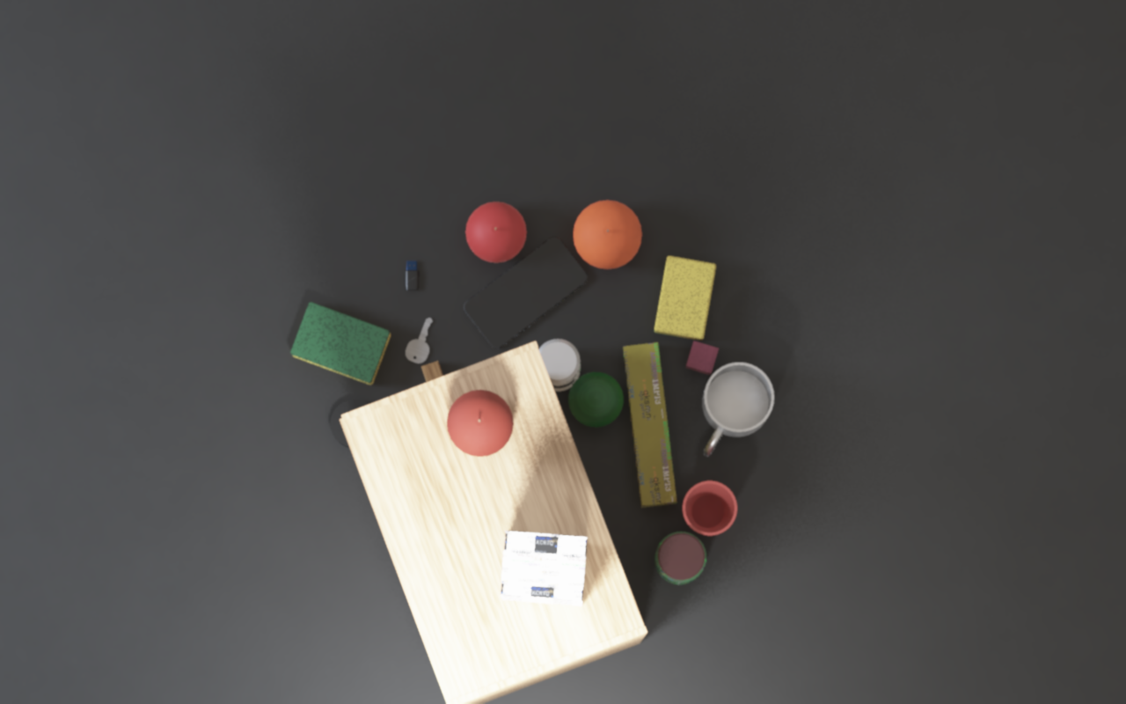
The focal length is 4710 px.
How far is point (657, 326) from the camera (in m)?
5.707
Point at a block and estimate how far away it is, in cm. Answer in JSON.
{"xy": [432, 371], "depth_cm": 571.5}
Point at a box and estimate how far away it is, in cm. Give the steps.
Pixel: (649, 425)
Edges: (640, 344), (659, 505)
Size in pixels = √((659 − 640)² + (505 − 344)²) = 162 px
Actual size ≈ 19.6 cm
Depth = focal length × actual size ÷ size in pixels = 4710 × 19.6 ÷ 162 = 569.9 cm
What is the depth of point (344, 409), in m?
5.714
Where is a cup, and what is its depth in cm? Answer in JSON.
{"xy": [709, 508], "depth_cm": 571.8}
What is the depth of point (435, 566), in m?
5.125
